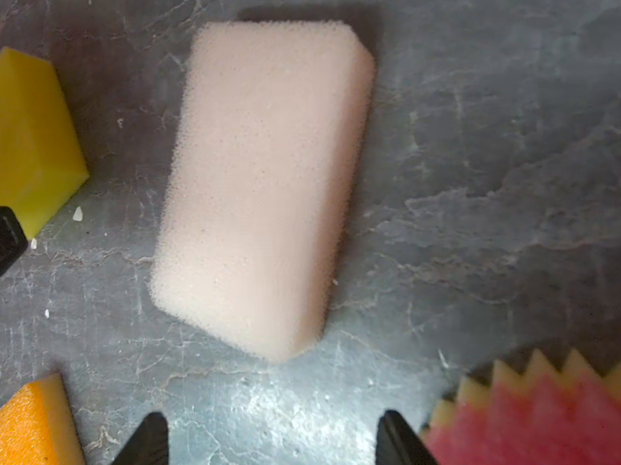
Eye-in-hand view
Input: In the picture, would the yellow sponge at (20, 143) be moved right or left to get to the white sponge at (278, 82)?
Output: Right.
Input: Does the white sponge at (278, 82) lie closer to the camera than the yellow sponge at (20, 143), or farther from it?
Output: Closer.
